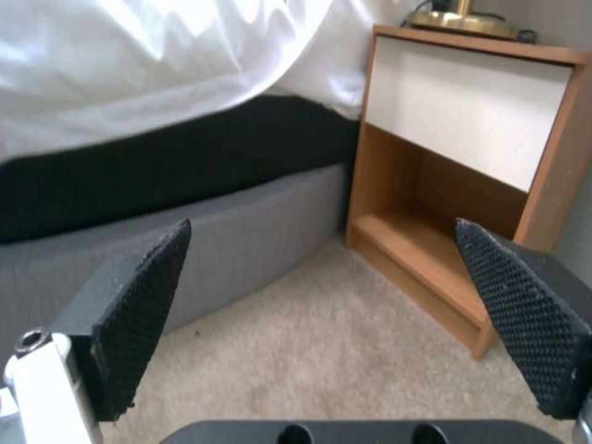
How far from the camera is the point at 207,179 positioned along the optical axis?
0.571 m

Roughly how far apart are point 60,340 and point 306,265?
0.730m

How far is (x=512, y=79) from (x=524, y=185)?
13.6 cm

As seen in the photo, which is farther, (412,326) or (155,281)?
(412,326)

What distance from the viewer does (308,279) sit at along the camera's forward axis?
2.482ft

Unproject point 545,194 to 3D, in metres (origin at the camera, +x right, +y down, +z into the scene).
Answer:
(0.428, -0.036, 0.510)

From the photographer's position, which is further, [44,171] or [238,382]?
[238,382]

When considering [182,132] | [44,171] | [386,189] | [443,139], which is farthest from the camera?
[386,189]

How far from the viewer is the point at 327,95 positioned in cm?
66.4

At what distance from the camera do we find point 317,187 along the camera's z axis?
75.9cm

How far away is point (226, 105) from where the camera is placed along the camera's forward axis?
0.481 m

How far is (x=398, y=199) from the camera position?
37.24 inches

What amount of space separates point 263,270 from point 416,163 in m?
0.558

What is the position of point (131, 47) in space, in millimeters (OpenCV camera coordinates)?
(-215, -168, 380)

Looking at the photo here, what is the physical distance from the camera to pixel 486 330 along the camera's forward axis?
582mm

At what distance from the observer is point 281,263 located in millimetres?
739

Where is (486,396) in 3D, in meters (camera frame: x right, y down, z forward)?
(0.354, 0.245, 0.554)

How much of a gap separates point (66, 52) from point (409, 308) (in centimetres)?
72.2

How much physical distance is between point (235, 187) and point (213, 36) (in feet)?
0.782

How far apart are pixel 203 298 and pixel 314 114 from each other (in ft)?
1.265

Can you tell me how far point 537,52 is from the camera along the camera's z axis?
0.448m

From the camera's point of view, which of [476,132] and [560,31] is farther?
[560,31]

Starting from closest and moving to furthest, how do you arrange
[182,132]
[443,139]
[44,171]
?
[44,171] < [182,132] < [443,139]
